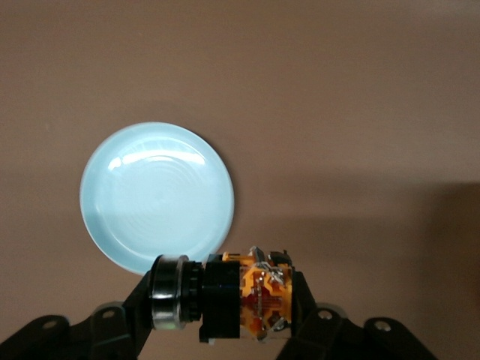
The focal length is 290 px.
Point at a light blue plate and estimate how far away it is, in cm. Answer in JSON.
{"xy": [157, 190], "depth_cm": 36.0}
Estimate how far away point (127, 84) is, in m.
0.36
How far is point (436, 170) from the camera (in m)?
0.35
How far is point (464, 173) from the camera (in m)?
0.35
